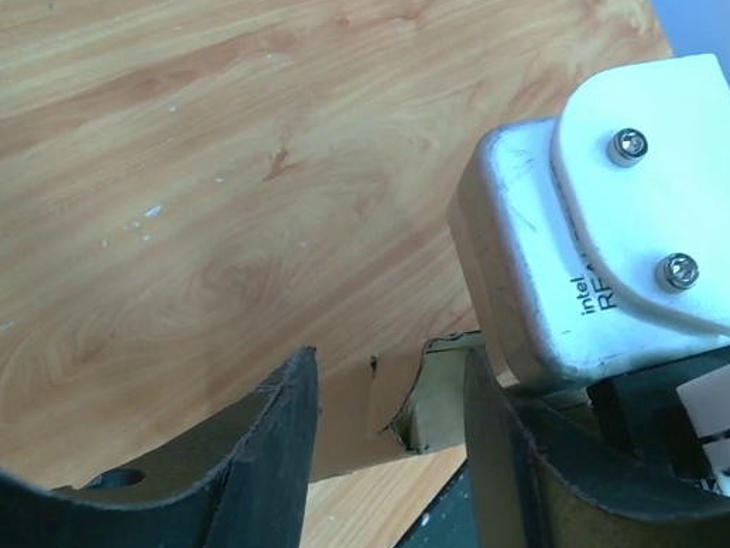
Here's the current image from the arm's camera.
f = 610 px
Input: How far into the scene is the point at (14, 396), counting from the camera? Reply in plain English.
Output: The camera is separated from the point at (14, 396) by 241 millimetres.
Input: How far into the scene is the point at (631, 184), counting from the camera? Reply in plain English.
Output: The camera is separated from the point at (631, 184) by 87 millimetres.
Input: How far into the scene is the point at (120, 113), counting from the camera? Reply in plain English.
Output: The camera is separated from the point at (120, 113) by 289 millimetres.
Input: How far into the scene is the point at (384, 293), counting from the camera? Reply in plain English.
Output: The camera is separated from the point at (384, 293) by 354 millimetres.
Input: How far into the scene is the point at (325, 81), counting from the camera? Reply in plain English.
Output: The camera is separated from the point at (325, 81) by 361 millimetres.
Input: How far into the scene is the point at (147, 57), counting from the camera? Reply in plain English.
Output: The camera is separated from the point at (147, 57) by 302 millimetres.
